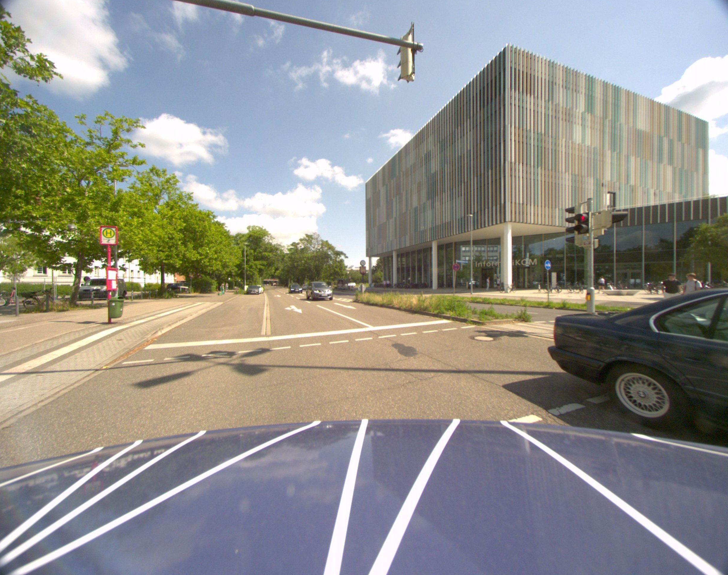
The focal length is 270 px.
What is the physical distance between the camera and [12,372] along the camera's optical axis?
17.0ft

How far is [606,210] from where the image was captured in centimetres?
3616

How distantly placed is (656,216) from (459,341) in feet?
137

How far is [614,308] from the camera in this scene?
302 centimetres

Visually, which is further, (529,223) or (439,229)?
(439,229)

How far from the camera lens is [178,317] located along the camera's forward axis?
11933 millimetres

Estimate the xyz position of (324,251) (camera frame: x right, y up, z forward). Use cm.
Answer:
(-1123, 1013, 7625)

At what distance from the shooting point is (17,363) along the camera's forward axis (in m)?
5.59

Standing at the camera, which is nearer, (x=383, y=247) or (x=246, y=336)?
(x=246, y=336)

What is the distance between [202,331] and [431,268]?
156 ft

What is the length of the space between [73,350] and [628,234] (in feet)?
160

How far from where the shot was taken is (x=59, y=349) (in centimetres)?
650

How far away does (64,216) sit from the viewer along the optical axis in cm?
1194

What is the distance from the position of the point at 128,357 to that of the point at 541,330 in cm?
846

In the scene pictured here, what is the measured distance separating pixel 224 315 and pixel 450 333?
11396mm

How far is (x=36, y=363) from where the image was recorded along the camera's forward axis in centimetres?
562

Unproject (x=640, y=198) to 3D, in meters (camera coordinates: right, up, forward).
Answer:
(40.09, 12.86, 38.77)

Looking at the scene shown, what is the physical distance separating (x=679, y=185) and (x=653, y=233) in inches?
822

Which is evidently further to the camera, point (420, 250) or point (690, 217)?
point (420, 250)

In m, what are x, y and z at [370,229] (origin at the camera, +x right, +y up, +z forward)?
(1.80, 14.96, 69.50)

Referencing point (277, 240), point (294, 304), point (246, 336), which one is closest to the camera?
point (246, 336)

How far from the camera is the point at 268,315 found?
1465 cm

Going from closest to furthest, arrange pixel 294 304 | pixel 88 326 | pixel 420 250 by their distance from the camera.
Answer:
1. pixel 88 326
2. pixel 294 304
3. pixel 420 250
